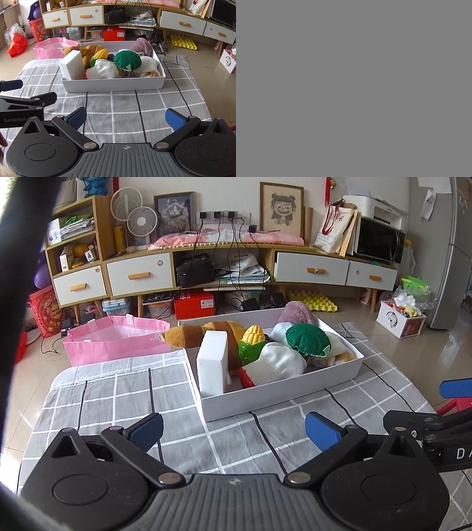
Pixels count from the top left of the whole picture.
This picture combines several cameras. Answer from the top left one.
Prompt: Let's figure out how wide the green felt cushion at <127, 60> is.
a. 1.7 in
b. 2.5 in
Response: b

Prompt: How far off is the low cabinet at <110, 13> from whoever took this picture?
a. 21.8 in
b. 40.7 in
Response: b

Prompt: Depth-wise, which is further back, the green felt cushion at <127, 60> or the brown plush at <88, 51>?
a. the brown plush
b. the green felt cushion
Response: a

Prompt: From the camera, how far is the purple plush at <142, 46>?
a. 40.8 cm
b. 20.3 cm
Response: a

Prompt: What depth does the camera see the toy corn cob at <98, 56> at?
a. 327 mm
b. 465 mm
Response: a

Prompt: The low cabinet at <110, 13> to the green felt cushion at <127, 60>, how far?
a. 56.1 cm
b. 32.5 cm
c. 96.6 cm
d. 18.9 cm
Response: c

